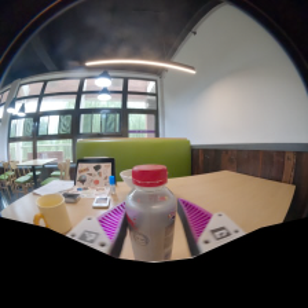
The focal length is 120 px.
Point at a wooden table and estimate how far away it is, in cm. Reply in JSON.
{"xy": [248, 197], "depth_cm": 34.7}
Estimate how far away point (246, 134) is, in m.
0.754
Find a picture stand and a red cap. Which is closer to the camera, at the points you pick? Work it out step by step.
Picture stand: at (94, 173), depth ~ 60.8 cm
Red cap: at (150, 175), depth ~ 11.8 cm
Comparison: 11.8 < 60.8
Closer to the camera: red cap
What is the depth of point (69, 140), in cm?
236.3
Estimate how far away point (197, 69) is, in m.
1.292
